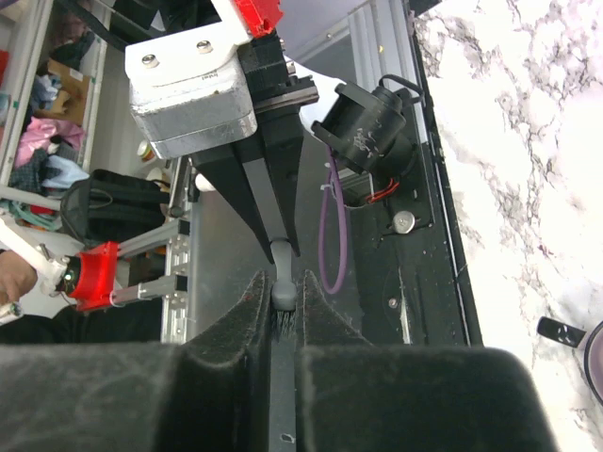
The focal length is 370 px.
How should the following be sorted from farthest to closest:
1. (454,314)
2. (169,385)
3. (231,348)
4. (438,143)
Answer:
(438,143)
(454,314)
(231,348)
(169,385)

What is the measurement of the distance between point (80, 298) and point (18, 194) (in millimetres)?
1029

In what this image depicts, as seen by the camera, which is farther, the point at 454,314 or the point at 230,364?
the point at 454,314

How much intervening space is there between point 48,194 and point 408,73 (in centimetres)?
176.9

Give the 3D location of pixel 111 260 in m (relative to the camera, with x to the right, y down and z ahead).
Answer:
(-0.466, 0.077, 0.886)

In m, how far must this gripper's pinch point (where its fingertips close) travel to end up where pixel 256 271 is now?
0.475

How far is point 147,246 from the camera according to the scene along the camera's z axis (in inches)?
32.20

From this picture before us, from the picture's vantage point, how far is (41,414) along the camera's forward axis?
1.21 inches

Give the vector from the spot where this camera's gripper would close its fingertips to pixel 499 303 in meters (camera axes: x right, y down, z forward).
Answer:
(0.209, 0.058, 0.231)

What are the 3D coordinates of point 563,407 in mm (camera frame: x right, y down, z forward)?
(235, 162, 330)

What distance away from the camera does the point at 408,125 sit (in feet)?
1.576

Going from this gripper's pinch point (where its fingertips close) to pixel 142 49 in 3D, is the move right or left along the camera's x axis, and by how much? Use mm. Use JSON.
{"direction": "left", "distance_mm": 53}

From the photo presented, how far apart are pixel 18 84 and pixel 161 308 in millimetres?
1581

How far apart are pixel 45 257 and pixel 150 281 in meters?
0.243

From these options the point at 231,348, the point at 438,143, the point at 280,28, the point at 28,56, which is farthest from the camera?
the point at 28,56

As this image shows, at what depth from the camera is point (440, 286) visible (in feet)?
1.389

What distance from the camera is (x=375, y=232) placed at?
0.488 m

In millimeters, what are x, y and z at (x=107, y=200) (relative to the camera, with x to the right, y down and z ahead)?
(-837, -122, 1561)

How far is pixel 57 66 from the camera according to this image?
6.077 feet

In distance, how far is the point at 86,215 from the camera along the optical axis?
151.6 cm

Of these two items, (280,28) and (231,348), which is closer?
(231,348)

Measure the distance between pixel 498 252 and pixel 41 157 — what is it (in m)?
1.901

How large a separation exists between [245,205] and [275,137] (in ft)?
0.175

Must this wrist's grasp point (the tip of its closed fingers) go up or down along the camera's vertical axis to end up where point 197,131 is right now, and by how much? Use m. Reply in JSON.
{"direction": "up", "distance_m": 0.055}

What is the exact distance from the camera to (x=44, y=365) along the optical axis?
0.109 ft

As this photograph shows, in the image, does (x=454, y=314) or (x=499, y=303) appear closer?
(x=499, y=303)

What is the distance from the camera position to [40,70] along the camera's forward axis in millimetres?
1852
